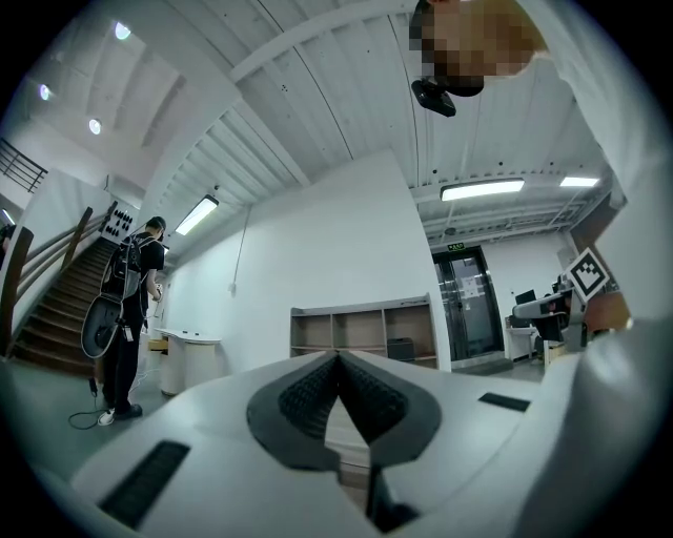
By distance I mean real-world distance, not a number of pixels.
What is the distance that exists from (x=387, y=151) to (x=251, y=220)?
192.8cm

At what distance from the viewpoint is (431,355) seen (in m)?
0.69

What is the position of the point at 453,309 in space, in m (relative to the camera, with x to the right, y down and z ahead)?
(2.602, 0.845, 2.990)

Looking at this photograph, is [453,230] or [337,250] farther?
[453,230]

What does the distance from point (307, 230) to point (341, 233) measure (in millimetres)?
371

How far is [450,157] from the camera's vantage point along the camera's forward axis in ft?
4.76

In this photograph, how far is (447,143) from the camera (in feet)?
4.26

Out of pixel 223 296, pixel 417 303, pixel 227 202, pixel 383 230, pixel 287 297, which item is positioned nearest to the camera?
pixel 417 303

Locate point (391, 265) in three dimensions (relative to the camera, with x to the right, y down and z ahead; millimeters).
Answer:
(383, -41, 1055)

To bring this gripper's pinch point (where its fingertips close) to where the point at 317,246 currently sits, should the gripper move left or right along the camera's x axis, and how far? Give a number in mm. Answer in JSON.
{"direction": "left", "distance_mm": 174}

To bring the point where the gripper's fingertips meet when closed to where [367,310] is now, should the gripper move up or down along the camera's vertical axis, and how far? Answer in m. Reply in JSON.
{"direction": "down", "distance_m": 0.175}

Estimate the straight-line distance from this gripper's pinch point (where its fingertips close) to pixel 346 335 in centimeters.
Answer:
98.1

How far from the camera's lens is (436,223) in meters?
2.42

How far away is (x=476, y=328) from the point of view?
2645 millimetres

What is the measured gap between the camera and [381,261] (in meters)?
1.10

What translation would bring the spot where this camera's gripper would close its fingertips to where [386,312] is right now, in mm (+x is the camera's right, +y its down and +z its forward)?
(312, 209, 854)

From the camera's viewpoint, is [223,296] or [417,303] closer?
[417,303]

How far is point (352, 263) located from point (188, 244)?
4.04 meters

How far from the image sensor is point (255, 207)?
6.958 ft

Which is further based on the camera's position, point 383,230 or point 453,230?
point 453,230

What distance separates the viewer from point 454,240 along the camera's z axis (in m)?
2.97

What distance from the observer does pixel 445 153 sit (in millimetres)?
1431

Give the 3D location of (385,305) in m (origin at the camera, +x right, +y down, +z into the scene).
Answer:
(0.290, 0.200, 0.897)

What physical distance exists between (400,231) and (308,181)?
1.21 meters

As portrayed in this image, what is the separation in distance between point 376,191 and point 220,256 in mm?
2315

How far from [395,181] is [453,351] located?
352.0cm

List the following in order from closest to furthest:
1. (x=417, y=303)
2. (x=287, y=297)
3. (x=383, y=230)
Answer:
1. (x=417, y=303)
2. (x=383, y=230)
3. (x=287, y=297)
